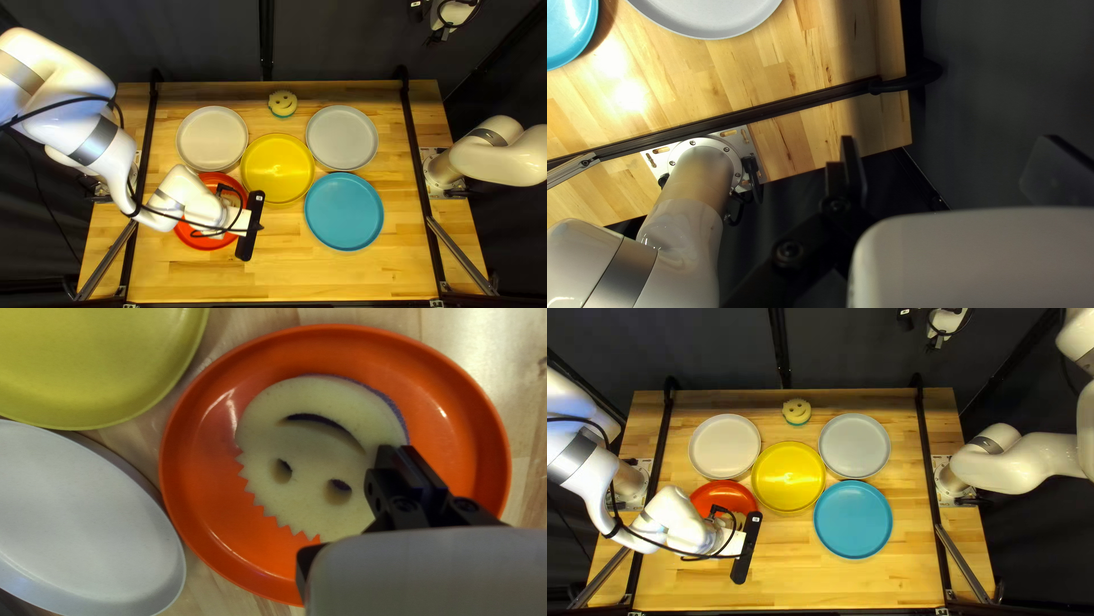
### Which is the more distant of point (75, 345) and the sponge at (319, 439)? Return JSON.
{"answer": "point (75, 345)"}

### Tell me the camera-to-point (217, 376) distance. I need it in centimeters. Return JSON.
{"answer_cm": 19.8}

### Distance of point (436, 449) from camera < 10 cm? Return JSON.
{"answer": false}

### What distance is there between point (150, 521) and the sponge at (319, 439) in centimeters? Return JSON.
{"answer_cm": 20.1}

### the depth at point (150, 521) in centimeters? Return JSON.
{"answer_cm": 28.8}

